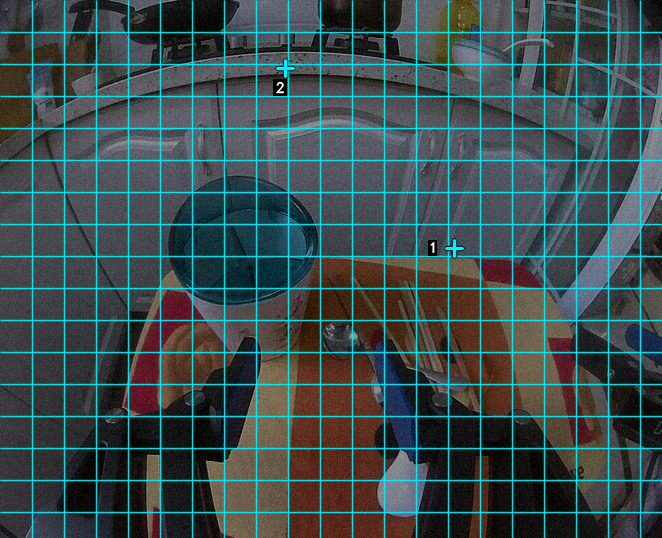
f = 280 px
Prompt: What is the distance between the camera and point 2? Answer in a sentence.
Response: Judging by eye, point 2 is 367 millimetres from the camera.

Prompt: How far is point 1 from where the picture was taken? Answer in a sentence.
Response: From where the picture was taken, point 1 is about 734 millimetres away.

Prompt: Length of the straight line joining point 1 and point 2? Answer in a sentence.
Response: The segment joining point 1 and point 2 has a length of 615 millimetres.

